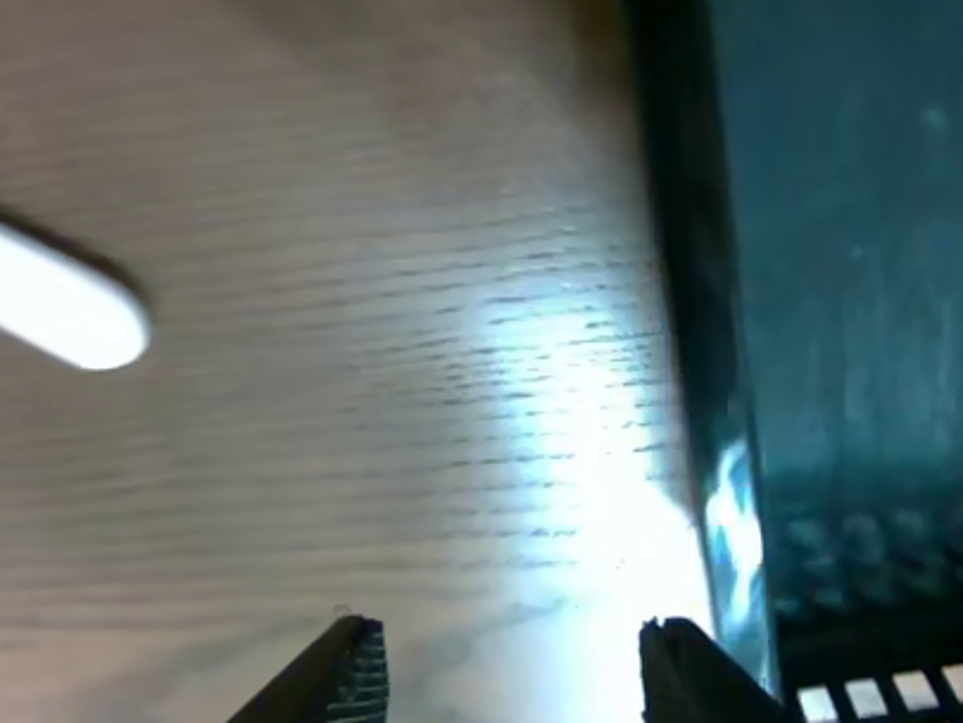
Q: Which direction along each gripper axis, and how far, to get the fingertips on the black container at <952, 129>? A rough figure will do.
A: It's 9 centimeters right, 5 centimeters up and 9 centimeters forward.
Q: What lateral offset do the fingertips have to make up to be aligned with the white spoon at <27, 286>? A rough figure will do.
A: Something like 10 centimeters left.
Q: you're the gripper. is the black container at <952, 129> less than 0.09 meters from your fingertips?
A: No
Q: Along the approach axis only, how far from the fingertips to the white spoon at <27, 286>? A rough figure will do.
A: Roughly 9 centimeters ahead of the tips.
